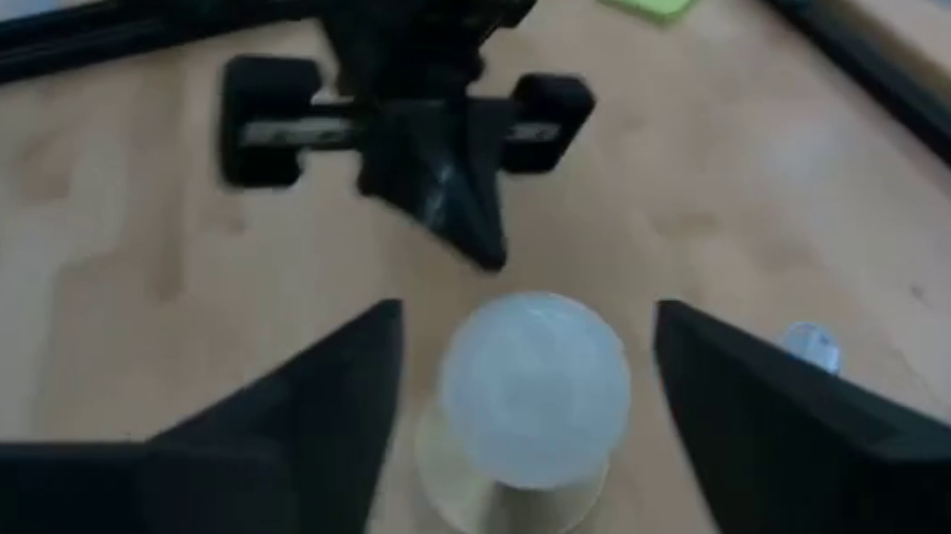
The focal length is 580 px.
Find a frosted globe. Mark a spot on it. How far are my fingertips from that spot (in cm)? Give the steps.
Where the fingertips would meet: pixel (531, 318), depth ≈ 10.9 cm
Frosted globe: pixel (534, 393), depth ≈ 17.3 cm
Ahead = object depth − fingertip depth = 17.3 − 10.9 = 6.4 cm
Right of the fingertips ≈ 0.7 cm
Down from the fingertips ≈ 3.3 cm
Total distance = √(ahead² + right² + down²) = √(6.4² + 0.7² + 3.3²) = 7.2 cm
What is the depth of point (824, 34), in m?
0.464
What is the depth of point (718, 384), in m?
0.083
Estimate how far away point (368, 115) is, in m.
0.250
